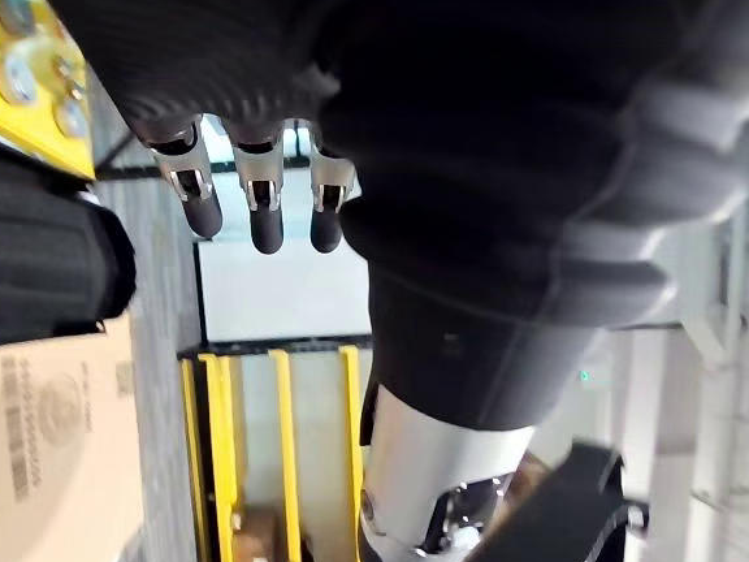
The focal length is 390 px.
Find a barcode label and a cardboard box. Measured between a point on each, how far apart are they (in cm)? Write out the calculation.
Barcode label: at (9, 366), depth ≈ 32.6 cm
Cardboard box: at (31, 502), depth ≈ 33.8 cm
Difference across the image ≈ 12.1 cm
Depth difference = 33.8 − 32.6 = 1.2 cm
Straight-line distance = √(difference across the image² + depth difference²) = √(12.1² + 1.2²) = 12.2 cm
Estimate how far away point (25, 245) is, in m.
0.324
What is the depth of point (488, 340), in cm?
8.2
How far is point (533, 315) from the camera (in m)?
0.077
